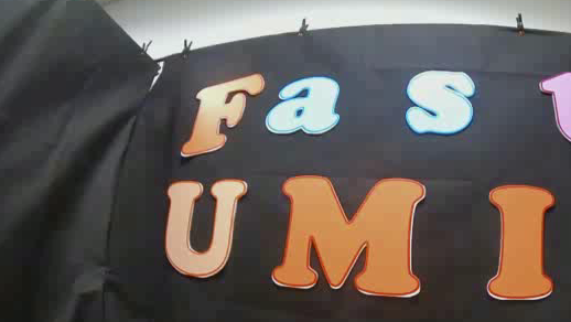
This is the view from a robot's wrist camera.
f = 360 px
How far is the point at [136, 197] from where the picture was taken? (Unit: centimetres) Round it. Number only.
122
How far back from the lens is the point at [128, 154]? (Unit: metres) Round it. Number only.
1.34
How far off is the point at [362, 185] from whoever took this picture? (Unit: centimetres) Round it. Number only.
88
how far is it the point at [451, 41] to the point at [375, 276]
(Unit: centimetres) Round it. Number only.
92
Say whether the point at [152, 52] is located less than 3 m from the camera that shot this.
yes
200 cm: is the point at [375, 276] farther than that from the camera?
no
